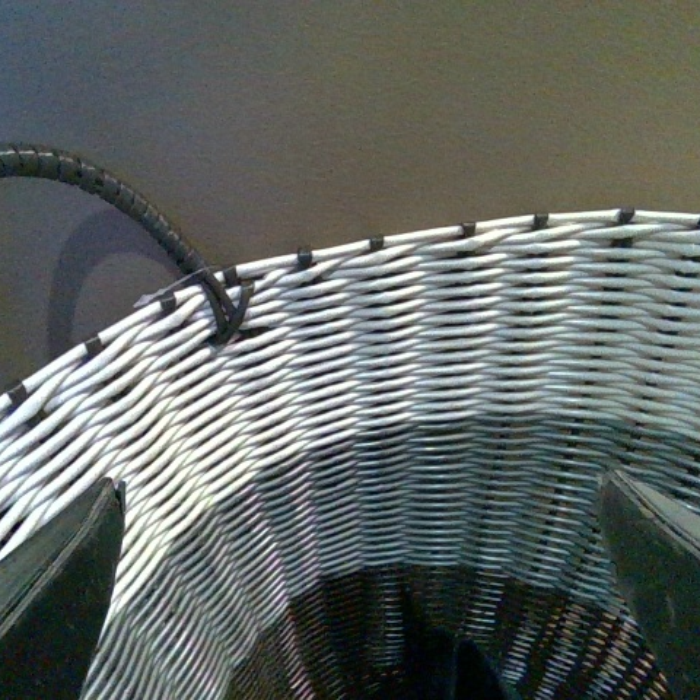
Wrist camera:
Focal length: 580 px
Measured left/right from the fingertips, the white woven basket at (445, 381) sits 7 cm to the right.
Along the tool axis, the white woven basket at (445, 381) sits beyond the tool tip by 19 cm.
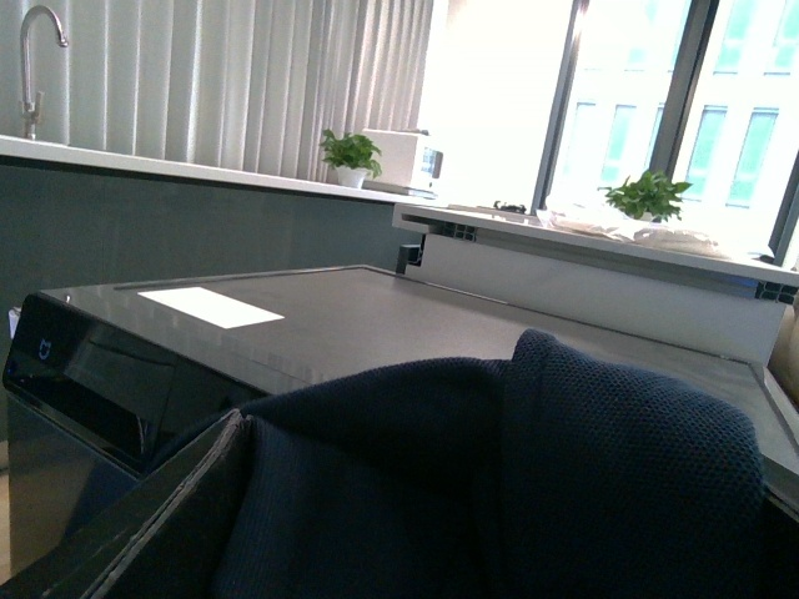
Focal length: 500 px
Measured left/right from the fingertips, the clothes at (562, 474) sit 2 cm to the right.
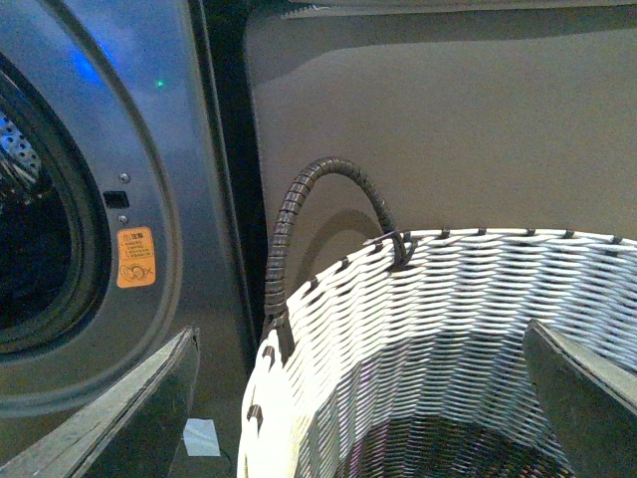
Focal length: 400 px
Measured left/right from the fingertips, the white woven basket at (448, 330) sits 12 cm to the right.
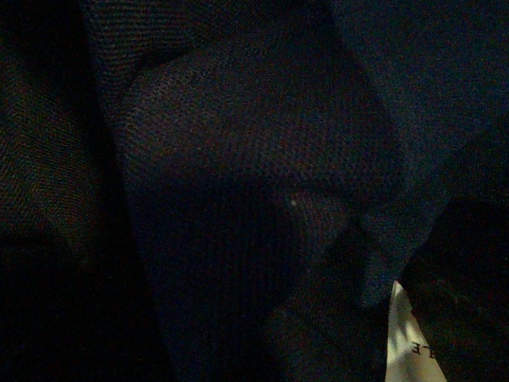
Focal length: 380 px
Measured left/right from the fingertips, the white tag at (412, 352) sits 4 cm to the right.
